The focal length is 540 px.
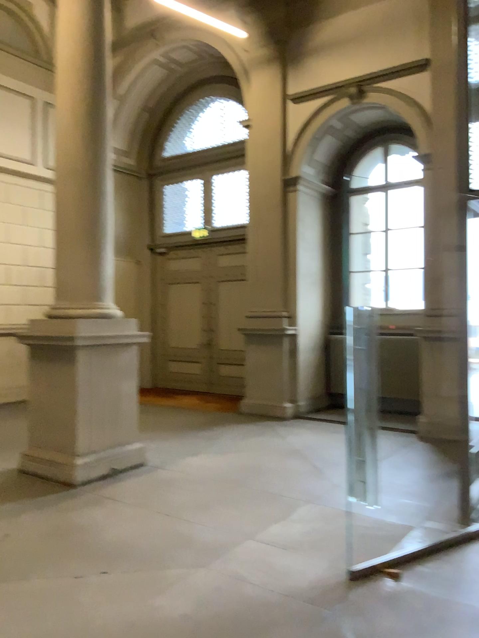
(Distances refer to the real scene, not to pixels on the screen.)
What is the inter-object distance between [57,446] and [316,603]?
2.89 meters

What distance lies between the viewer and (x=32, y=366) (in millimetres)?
4996

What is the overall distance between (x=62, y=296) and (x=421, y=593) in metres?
3.74

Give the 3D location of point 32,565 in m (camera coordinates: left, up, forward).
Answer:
(1.22, -1.46, 3.14)

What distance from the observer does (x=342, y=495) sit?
436 cm

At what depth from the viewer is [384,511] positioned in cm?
394

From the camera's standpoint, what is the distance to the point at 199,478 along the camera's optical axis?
470 cm

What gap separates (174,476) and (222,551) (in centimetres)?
153

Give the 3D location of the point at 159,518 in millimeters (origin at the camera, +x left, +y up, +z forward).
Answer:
(579, -1444, 3838)

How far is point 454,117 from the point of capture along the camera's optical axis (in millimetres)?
3754

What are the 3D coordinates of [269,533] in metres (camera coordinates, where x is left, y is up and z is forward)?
(-0.19, -1.45, 3.58)

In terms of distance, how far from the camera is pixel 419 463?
16.4ft

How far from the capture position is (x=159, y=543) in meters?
3.43

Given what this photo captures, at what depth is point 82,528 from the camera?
368 cm

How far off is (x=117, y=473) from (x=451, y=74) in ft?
13.8

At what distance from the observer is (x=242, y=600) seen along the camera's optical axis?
2770mm
